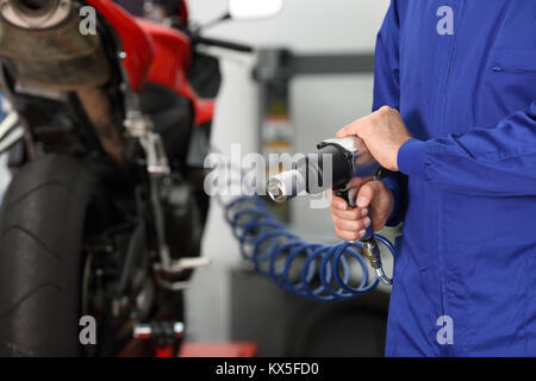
the red motorcycle fairing near (175, 67) distance from lens (meters): 2.5
farther target (the pneumatic impact wrench near (336, 179), the point at (201, 176)): point at (201, 176)
depth to the point at (457, 31) (meters): 1.5
range to the point at (531, 243) (meters): 1.4
